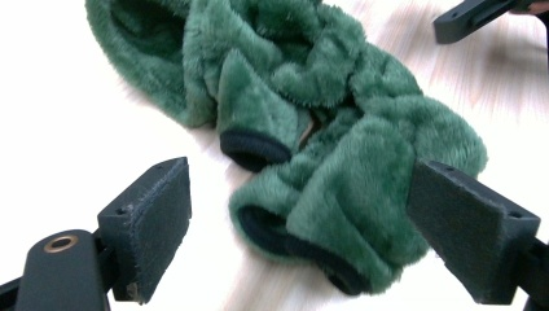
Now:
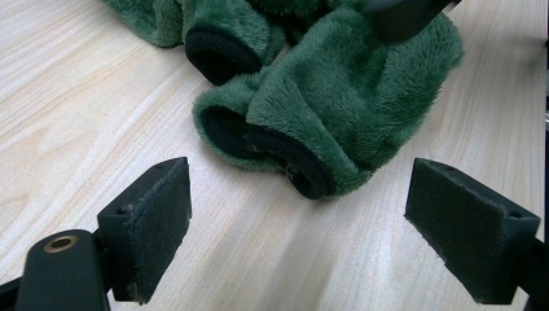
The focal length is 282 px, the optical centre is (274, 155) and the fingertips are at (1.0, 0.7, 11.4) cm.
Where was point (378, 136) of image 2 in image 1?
[412, 245]
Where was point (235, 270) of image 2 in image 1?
out of view
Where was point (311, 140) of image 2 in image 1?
[351, 254]
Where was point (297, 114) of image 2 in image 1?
[337, 229]
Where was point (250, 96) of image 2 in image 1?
[287, 198]
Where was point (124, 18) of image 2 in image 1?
[155, 100]
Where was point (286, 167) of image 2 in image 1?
[323, 268]
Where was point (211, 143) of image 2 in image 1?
[248, 237]
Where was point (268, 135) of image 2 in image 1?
[309, 247]
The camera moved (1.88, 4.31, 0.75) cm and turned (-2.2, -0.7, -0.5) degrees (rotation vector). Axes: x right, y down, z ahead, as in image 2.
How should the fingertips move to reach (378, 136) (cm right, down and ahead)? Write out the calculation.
Match in image 1: (412, 245)
Lens distortion: small
Corrected for the turn = (412, 245) rotated by (2.2, 0.7, 0.5) degrees = (414, 235)
Disparity in y = 235 − 136 = 99 px
Pixels from centre = 235 − 155 = 80 px
Depth = (focal length × move down − pixels from centre × move ahead) / disparity = (282 × 4.31 − 80 × 0.75) / 99 = (1215.42 − 60) / 99 = 1155.42 / 99 = 11.7 cm
Right of the camera = (x − centre x) × depth / focal length = (378 − 274) × 11.7 / 282 = 4.3 cm
Down from the camera = (y − centre y) × depth / focal length = (136 − 155) × 11.7 / 282 = -0.8 cm
From the fingertips = (right, down, depth) − fingertips = (4.3, -0.8, 11.7) − (1.0, 0.7, 11.4) = (3.3, -1.5, 0.3) cm
Is that point where the fingertips would close? maybe
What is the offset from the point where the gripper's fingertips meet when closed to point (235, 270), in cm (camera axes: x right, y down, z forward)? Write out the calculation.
Match in image 1: out of view, so can't triangulate
Depth by eye ≈ 12.5 cm
Right of the camera = (x − centre x) × depth / focal length = (235 − 274) × 12.5 / 282 = -1.7 cm
Down from the camera = (y − centre y) × depth / focal length = (270 − 155) × 12.5 / 282 = 5.1 cm
From the fingertips = (right, down, depth) − fingertips = (-1.7, 5.1, 12.5) − (1.0, 0.7, 11.4) = (-2.7, 4.4, 1.1) cm
Is that point where the fingertips would close? no
